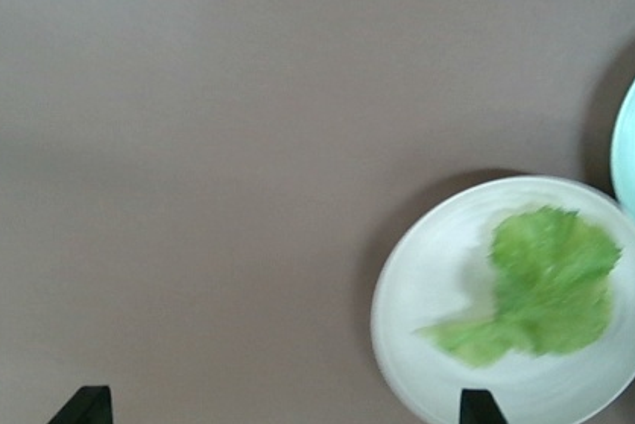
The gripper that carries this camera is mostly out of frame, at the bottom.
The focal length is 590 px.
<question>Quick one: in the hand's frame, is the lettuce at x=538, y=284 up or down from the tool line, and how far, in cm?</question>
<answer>Shift 3.2 centimetres down.</answer>
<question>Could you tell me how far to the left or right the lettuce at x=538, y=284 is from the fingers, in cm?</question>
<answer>For the lettuce at x=538, y=284: 18.1 centimetres right.</answer>
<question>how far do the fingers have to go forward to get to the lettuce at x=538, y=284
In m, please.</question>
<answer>Looks like 0.301 metres.</answer>
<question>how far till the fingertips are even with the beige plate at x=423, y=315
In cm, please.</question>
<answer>Roughly 31.5 centimetres.</answer>
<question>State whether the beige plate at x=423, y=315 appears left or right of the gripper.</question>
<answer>Pretty sure it's right.</answer>
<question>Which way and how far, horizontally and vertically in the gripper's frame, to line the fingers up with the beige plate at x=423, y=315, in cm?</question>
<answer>It's 9.2 centimetres right and 6.0 centimetres down.</answer>
